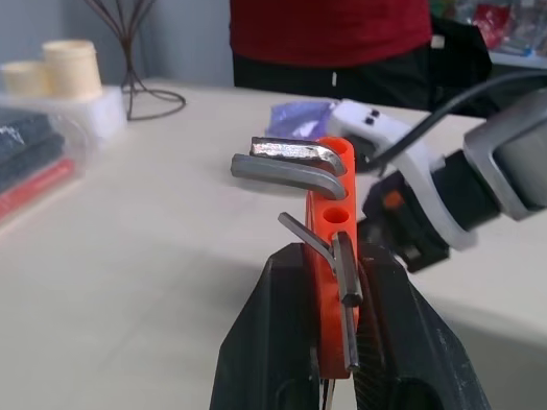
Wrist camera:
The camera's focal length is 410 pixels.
> Estimate the distance from the camera to the holder at (330, 215).
A. 8 cm B. 14 cm C. 5 cm D. 3 cm
A
> which is deeper the point at (131, 344) or the point at (31, 125)
A. the point at (131, 344) B. the point at (31, 125)
B
> I want to know how far the point at (479, 323) is from the camera.
A. 53 cm B. 26 cm C. 13 cm
B
> Depth ordering question: the point at (313, 70) in front of the point at (179, 274) relative to the camera?
A. No B. Yes
A
> Could you tell me how far apart the holder at (330, 215) and the point at (31, 125) really are?
A. 41 cm B. 63 cm C. 26 cm
A
> Find the depth of the point at (454, 100).
A. 11 cm B. 23 cm
B
